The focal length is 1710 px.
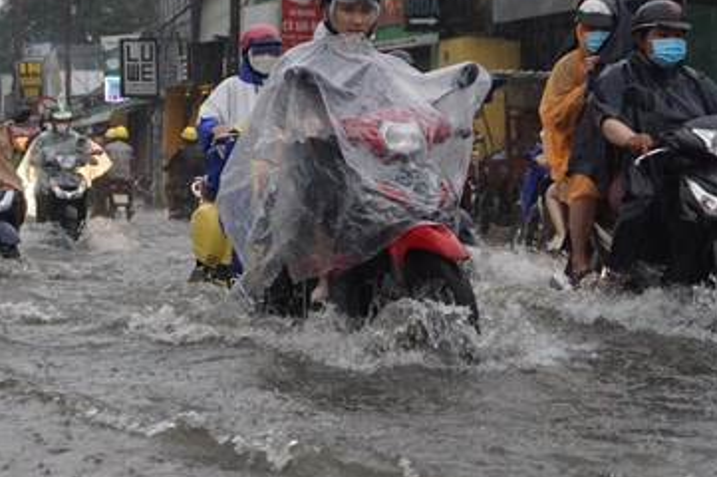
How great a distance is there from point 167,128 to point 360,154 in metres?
34.1

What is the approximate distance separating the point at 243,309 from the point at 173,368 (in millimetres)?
1394

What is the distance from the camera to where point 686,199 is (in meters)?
7.65

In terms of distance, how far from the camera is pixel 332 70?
7.15 metres

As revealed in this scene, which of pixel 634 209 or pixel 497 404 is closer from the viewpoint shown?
pixel 497 404

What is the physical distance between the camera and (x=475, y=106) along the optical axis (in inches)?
292

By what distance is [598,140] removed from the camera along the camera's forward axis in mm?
8940

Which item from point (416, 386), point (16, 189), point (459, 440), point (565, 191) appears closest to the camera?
point (459, 440)

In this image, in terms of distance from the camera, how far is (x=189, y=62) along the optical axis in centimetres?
4421

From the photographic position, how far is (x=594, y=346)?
7311 millimetres

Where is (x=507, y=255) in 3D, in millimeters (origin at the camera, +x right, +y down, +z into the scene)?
(1189, 136, 13750)

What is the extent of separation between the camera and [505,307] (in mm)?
8794

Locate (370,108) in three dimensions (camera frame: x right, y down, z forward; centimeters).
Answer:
(5, -53, 697)

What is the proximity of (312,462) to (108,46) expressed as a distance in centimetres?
5660

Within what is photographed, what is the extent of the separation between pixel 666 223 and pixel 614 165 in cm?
74

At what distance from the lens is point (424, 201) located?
22.0 ft

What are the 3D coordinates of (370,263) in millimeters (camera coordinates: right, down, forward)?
(48, 102, 7002)

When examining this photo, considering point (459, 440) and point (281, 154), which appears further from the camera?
point (281, 154)

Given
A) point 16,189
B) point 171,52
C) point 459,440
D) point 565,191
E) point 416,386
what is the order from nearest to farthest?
point 459,440
point 416,386
point 565,191
point 16,189
point 171,52

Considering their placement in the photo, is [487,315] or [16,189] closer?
[487,315]

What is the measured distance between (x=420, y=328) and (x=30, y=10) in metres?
74.8

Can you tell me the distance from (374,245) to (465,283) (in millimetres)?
385

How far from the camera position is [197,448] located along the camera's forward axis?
190 inches
